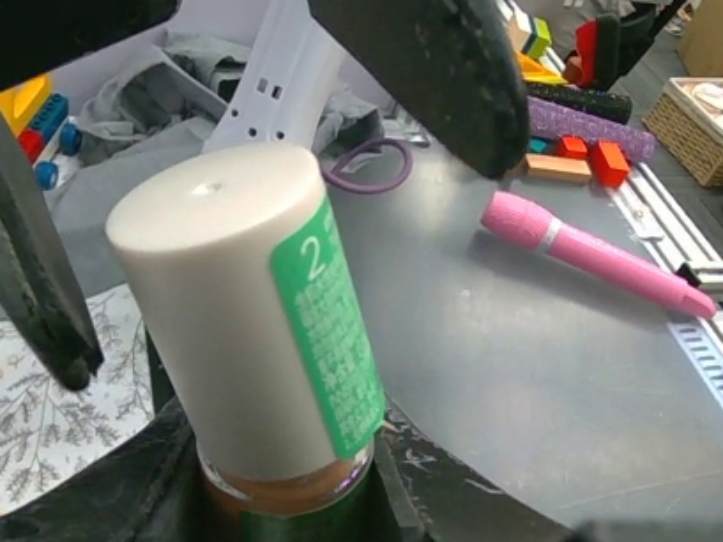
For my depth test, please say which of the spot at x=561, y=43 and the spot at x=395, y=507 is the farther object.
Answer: The spot at x=561, y=43
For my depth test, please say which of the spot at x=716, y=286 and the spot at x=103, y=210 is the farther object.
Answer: The spot at x=716, y=286
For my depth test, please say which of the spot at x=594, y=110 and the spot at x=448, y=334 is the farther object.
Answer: The spot at x=594, y=110
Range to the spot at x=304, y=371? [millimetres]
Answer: About 81 millimetres
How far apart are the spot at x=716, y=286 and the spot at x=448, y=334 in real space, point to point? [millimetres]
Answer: About 298 millimetres
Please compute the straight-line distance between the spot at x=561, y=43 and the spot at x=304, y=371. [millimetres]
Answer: About 1203 millimetres
